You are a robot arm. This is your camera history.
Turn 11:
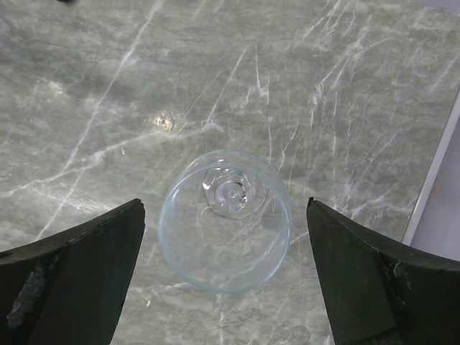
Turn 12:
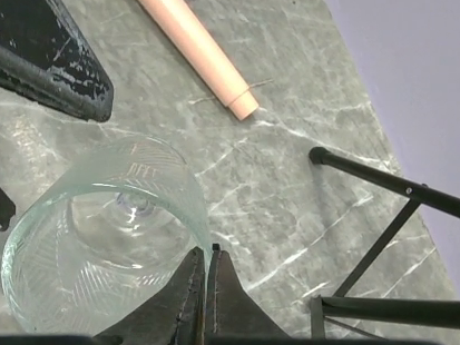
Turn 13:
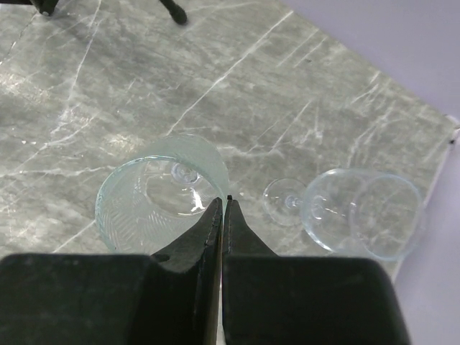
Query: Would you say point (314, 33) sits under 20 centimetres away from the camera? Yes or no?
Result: No
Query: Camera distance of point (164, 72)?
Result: 36.9 centimetres
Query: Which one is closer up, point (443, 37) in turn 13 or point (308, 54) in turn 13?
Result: Point (443, 37) in turn 13
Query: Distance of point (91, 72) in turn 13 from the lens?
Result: 35.2 centimetres
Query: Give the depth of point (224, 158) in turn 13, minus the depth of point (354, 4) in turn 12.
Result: -14.8 centimetres
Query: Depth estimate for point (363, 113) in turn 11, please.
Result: 31.7 centimetres
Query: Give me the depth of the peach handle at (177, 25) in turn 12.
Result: 42.9 centimetres
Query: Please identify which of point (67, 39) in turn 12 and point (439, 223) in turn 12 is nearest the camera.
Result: Point (67, 39) in turn 12
